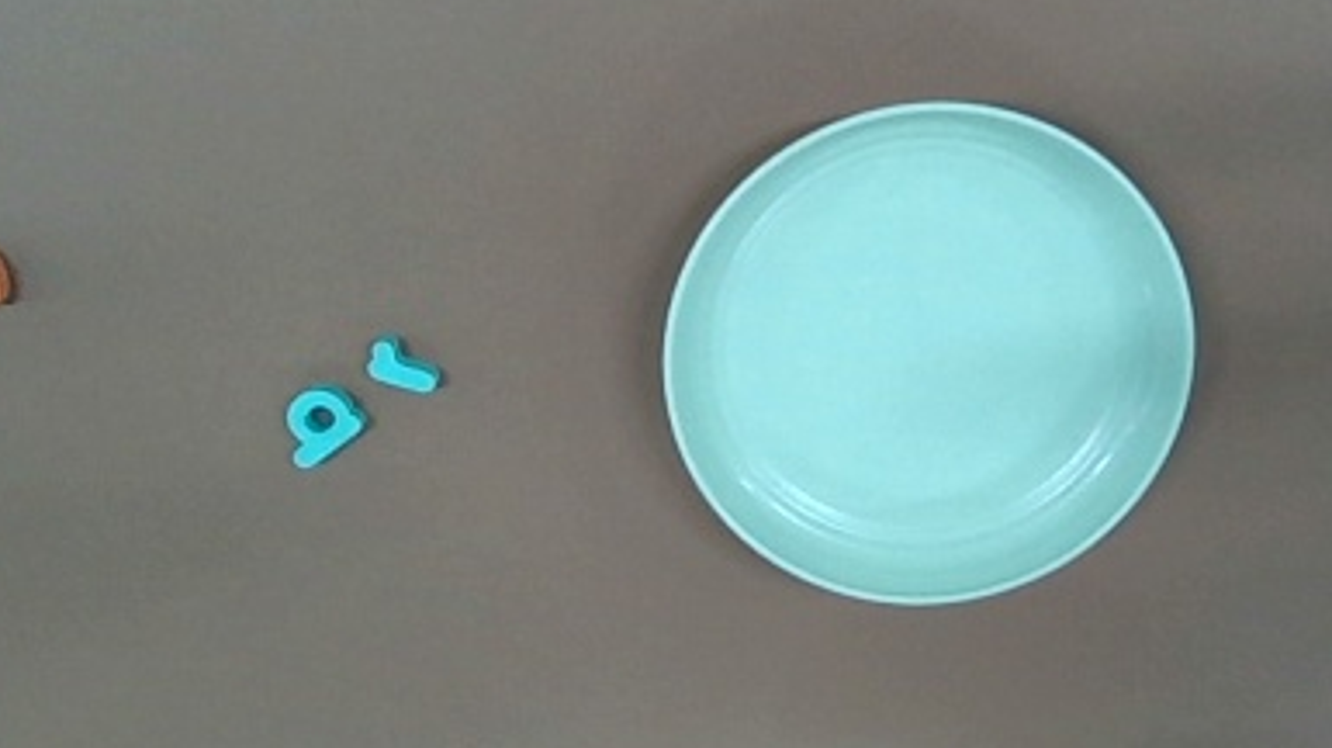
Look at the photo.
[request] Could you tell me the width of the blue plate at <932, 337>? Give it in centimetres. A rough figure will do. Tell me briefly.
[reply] Side to side, the width of the blue plate at <932, 337> is about 20 cm.
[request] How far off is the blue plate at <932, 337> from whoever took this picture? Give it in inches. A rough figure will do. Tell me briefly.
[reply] Seen from the camera, the blue plate at <932, 337> lies at a depth of 20 in.
